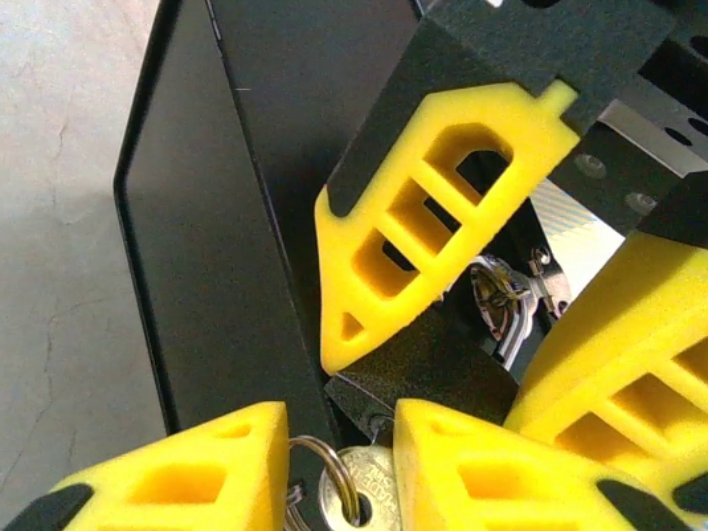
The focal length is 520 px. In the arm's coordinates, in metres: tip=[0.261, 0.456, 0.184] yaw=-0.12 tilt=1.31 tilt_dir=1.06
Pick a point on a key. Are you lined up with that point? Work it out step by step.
Key: pixel (368, 509)
Going straight down, the gripper lands at: (342, 429)
Gap right in the image ≈ 0.008 m
Gap up in the image ≈ -0.012 m
Image right, in the arm's axes = (cos(yaw), sin(yaw)) = (cos(-0.12), sin(-0.12)) = (0.993, -0.120)
Image up, in the arm's axes = (-sin(yaw), cos(yaw)) = (0.120, 0.993)
Move = gap right × image right + gap up × image up = 0.008 × (0.993, -0.120) + (-0.012) × (0.120, 0.993) = (0.007, -0.013) m
Target = tip + move = (0.261, 0.456) + (0.007, -0.013) = (0.268, 0.443) m
Length of the move = √(0.007² + (-0.013)²) = 0.015 m
Lined up (within 0.02 m)? 0.015 < 0.02, so yes
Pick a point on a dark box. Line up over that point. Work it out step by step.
Dark box: pixel (221, 179)
Going straight down, the gripper lands at: (342, 429)
Gap right in the image ≈ -0.013 m
Gap up in the image ≈ 0.067 m
Image right, in the arm's axes = (cos(yaw), sin(yaw)) = (cos(-0.12), sin(-0.12)) = (0.993, -0.120)
Image up, in the arm's axes = (-sin(yaw), cos(yaw)) = (0.120, 0.993)
Move = gap right × image right + gap up × image up = -0.013 × (0.993, -0.120) + 0.067 × (0.120, 0.993) = (-0.005, 0.068) m
Target = tip + move = (0.261, 0.456) + (-0.005, 0.068) = (0.256, 0.524) m
Length of the move = √((-0.005)² + 0.068²) = 0.068 m
Already lined up (within 0.02 m)? 0.068 ≥ 0.02, so no
